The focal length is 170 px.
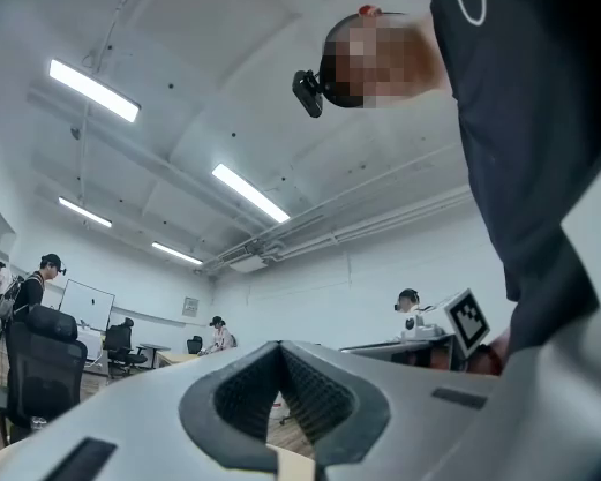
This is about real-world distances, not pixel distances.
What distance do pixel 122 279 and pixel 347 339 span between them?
5.237 meters

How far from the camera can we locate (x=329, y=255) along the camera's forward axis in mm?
3478

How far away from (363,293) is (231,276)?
3828 millimetres

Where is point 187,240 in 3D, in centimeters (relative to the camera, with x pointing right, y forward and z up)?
(-283.5, 382.6, 4.0)

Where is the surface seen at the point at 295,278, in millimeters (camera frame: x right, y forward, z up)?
(-90, 3669, -817)

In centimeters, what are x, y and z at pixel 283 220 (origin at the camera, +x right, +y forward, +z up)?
(-26.0, 263.7, 30.2)

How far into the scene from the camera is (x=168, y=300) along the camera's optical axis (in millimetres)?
3796

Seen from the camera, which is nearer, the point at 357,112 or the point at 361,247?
the point at 357,112

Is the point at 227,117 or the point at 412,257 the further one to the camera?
the point at 412,257

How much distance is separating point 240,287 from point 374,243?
11.541 ft

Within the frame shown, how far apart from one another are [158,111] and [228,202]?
1.930m

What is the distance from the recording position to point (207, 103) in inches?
69.61

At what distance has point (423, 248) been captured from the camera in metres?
2.583

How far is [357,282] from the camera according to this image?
2952 mm

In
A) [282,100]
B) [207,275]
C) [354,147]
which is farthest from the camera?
[207,275]

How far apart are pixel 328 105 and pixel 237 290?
4.577m

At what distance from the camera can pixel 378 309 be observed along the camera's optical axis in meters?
2.556

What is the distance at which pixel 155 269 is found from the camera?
3.740 m

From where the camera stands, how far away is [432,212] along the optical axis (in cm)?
242.8

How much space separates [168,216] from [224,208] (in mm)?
1447

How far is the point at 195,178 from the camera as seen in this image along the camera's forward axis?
2.705 meters

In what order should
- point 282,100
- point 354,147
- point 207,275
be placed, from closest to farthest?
point 282,100 → point 354,147 → point 207,275

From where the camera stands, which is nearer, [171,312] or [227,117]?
[227,117]
